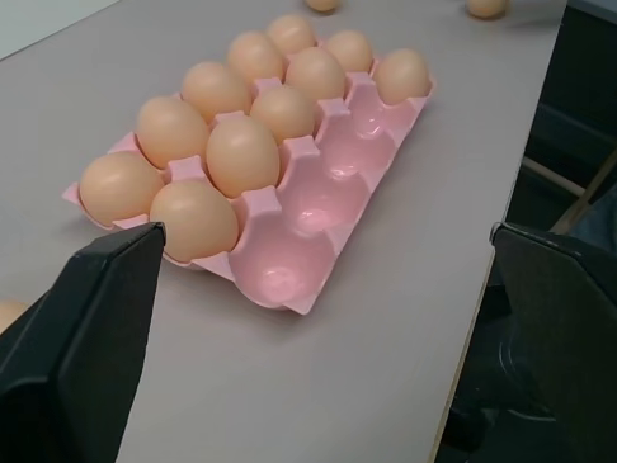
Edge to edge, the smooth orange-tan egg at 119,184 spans thirty-nine millimetres.
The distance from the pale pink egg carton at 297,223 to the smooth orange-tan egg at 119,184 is ninety-three millimetres.
